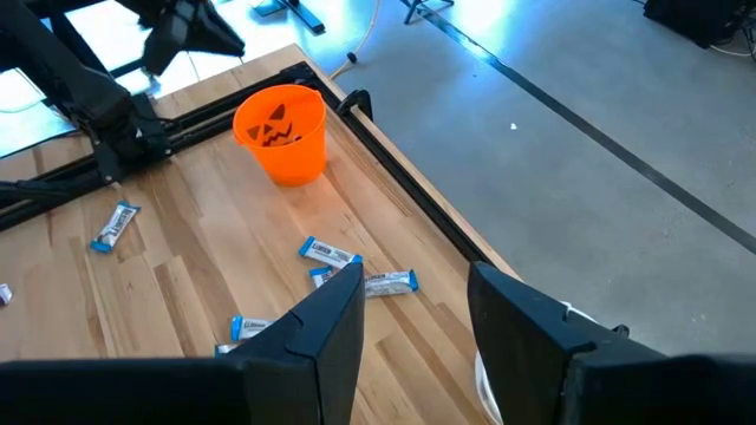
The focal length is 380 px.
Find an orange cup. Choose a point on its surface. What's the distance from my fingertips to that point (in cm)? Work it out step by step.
Where the fingertips would meet: pixel (423, 277), depth ≈ 10.9 cm
Orange cup: pixel (279, 117), depth ≈ 68.4 cm
Ahead = object depth − fingertip depth = 68.4 − 10.9 = 57.5 cm
Right of the fingertips ≈ -20.1 cm
Down from the fingertips ≈ -18.8 cm
Total distance = √(ahead² + right² + down²) = √(57.5² + (-20.1)² + (-18.8)²) = 63.7 cm
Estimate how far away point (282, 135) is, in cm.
70.2
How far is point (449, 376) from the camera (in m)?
0.49
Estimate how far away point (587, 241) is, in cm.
155.7
